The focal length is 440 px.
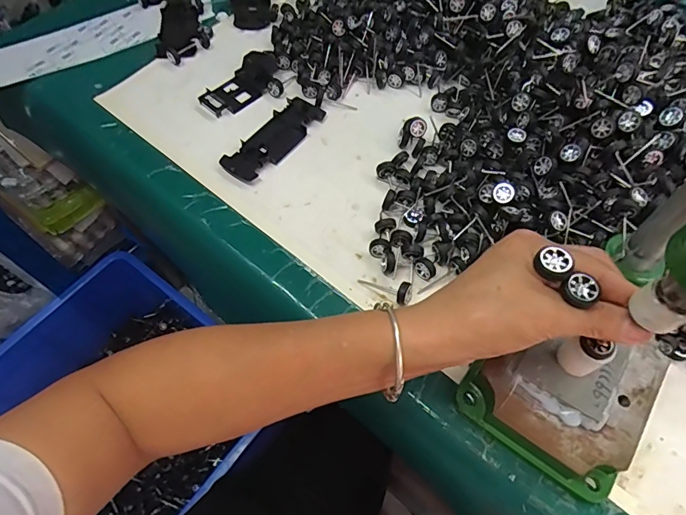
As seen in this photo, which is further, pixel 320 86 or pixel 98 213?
pixel 98 213

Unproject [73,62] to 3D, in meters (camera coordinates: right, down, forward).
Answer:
(-0.330, -0.238, 0.545)

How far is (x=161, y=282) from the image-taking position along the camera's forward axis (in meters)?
1.044

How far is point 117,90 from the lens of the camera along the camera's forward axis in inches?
20.34

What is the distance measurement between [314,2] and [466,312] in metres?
0.511

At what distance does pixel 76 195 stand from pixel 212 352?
0.685 meters

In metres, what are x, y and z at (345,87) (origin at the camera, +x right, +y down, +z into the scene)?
(0.003, -0.195, 0.510)

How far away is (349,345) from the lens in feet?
0.855

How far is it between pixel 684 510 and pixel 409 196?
311 mm

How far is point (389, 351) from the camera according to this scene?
0.838 ft

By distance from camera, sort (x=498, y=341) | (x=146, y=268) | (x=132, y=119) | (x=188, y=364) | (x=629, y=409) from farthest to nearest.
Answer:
1. (x=146, y=268)
2. (x=132, y=119)
3. (x=629, y=409)
4. (x=188, y=364)
5. (x=498, y=341)

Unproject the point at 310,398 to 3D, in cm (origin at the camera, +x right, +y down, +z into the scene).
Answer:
(-2.0, 8.8, 27.9)

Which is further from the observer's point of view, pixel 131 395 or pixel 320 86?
pixel 320 86

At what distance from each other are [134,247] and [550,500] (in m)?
0.950

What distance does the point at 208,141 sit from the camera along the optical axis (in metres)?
0.460

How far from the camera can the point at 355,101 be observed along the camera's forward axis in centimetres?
51.0

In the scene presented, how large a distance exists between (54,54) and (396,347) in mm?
573

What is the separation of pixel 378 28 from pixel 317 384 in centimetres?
43.3

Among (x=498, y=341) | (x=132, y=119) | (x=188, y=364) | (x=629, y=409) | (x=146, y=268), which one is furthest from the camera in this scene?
(x=146, y=268)

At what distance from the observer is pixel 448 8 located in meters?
0.504

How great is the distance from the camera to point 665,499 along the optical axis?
30.9 cm

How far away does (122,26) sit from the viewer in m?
0.580

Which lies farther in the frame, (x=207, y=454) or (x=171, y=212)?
(x=207, y=454)
